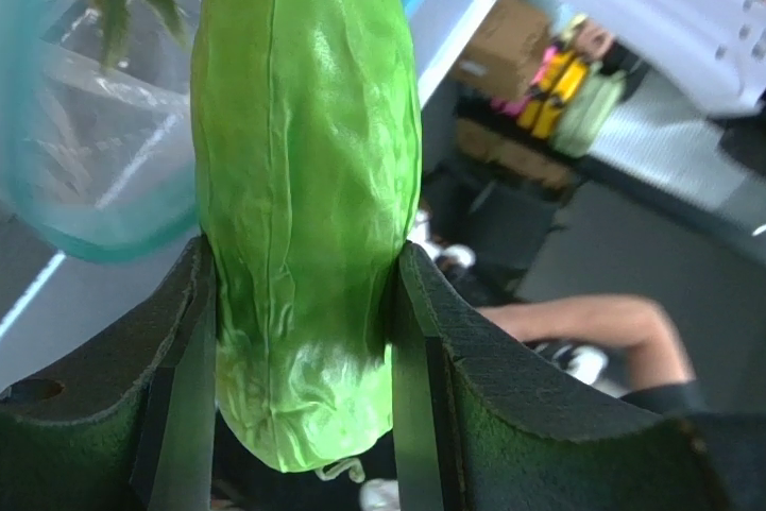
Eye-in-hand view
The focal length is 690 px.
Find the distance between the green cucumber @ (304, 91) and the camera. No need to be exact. approximately 4 inches
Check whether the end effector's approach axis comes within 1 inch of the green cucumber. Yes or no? no
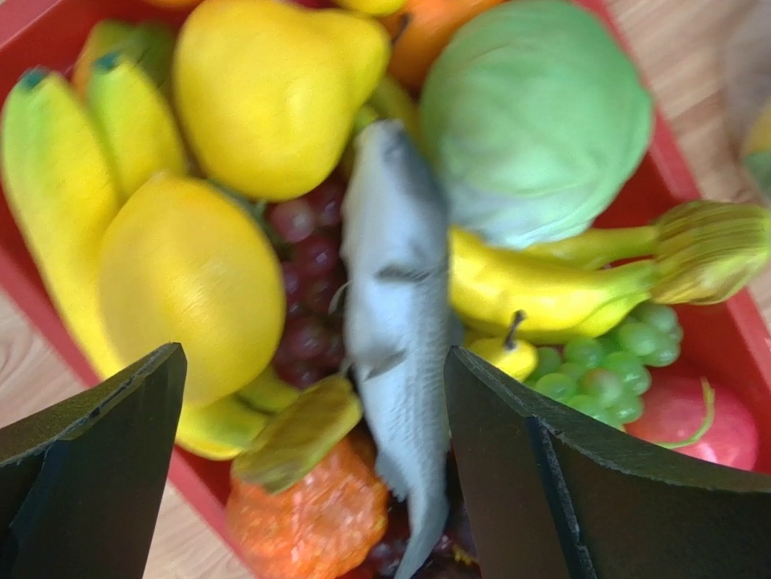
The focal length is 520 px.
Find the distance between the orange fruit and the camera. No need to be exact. approximately 9 inches
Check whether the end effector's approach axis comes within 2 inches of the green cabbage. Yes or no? no
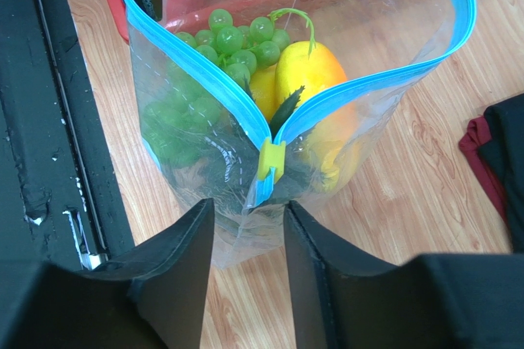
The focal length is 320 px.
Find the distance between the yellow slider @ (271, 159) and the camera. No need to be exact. approximately 5 inches
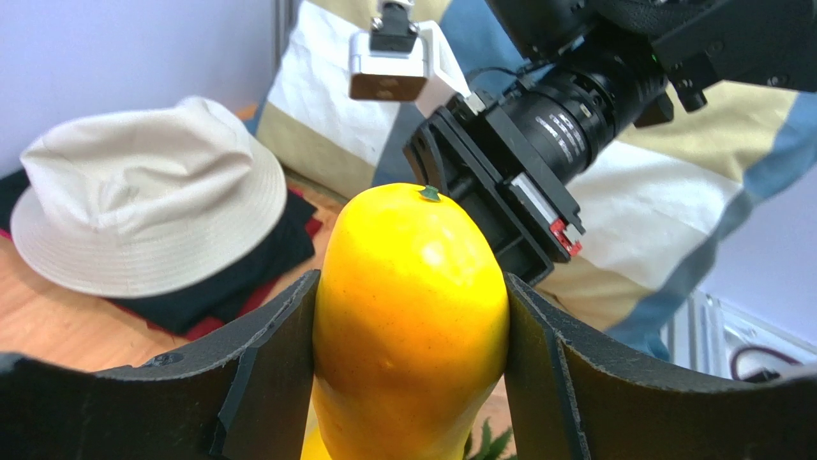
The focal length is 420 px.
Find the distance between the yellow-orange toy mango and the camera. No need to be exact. approximately 4 inches
